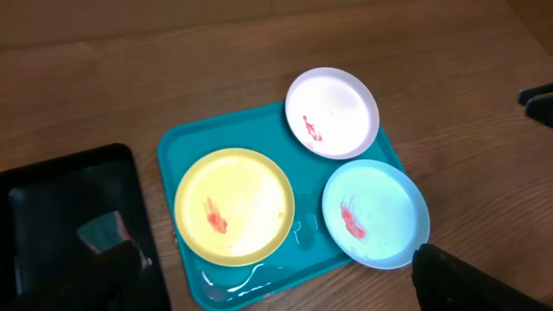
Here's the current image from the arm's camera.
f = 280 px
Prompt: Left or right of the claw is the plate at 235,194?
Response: Left.

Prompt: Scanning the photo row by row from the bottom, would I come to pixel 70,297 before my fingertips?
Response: Yes.

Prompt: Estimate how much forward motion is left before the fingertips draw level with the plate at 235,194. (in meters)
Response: 0.317 m.

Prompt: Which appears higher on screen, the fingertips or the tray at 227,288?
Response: The fingertips.

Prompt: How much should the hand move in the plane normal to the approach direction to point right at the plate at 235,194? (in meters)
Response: Left 0.070 m / down 0.188 m.

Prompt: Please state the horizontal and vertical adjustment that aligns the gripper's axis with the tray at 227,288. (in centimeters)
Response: Left 7.4 cm / down 28.4 cm.

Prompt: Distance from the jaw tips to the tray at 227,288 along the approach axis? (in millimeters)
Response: 214 mm.

